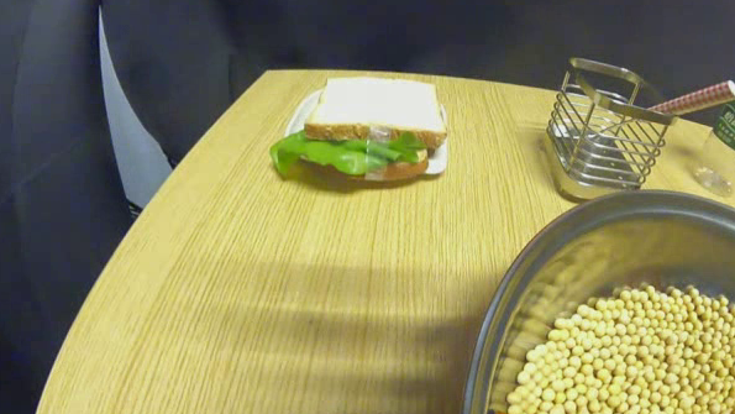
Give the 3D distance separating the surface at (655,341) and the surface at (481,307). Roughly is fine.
10 cm

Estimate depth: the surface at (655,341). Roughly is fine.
16 cm

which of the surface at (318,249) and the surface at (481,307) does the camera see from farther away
the surface at (318,249)

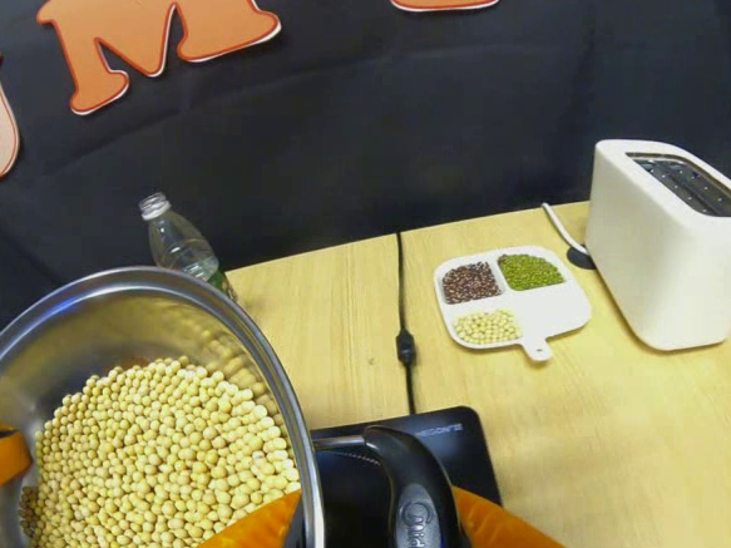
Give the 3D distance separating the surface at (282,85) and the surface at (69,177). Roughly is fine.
45 cm

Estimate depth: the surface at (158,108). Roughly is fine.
52 cm

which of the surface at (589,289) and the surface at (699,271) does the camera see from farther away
the surface at (589,289)

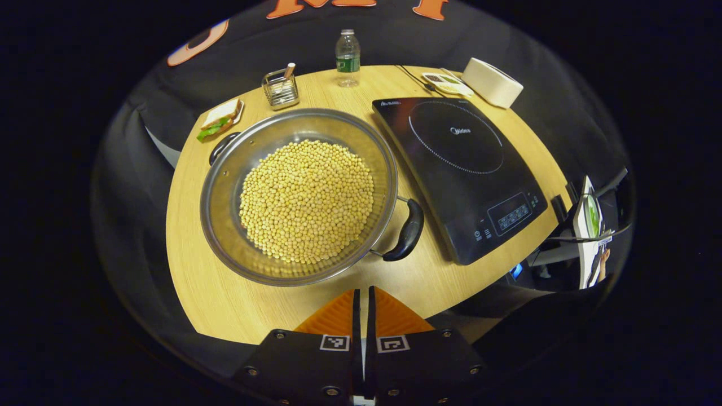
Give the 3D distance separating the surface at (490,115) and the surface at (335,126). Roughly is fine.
48 cm

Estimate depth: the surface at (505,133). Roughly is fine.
35 cm

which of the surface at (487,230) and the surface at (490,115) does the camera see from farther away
the surface at (490,115)

